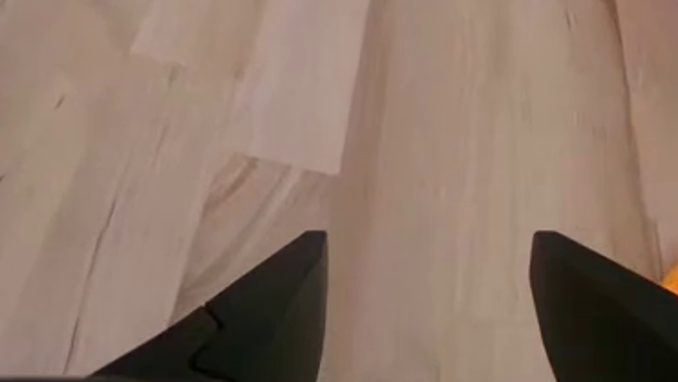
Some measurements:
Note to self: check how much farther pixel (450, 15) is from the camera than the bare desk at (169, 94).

approx. 5.2 cm

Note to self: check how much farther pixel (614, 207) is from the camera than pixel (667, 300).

approx. 18.0 cm

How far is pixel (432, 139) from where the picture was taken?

approx. 25.3 cm

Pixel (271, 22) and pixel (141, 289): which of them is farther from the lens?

pixel (271, 22)

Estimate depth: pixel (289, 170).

approx. 23.3 cm

